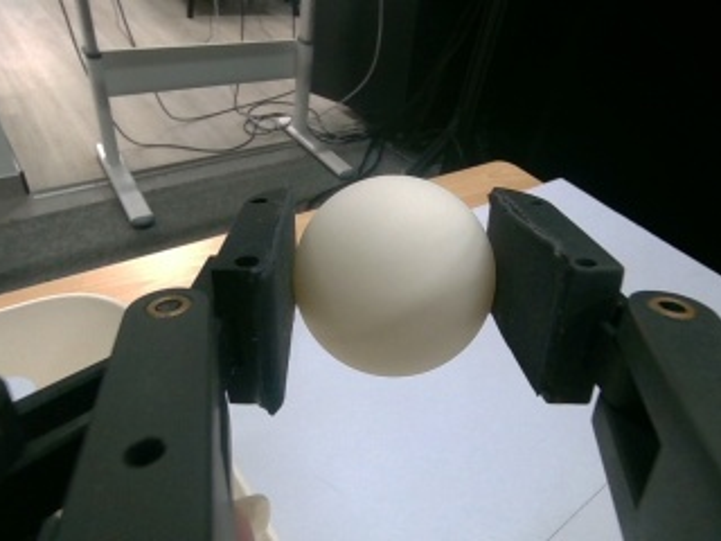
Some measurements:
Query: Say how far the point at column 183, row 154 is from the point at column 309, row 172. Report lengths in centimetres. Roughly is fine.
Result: 50
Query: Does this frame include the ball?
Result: yes
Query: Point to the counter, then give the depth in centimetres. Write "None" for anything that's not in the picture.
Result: column 424, row 449, 35 centimeters
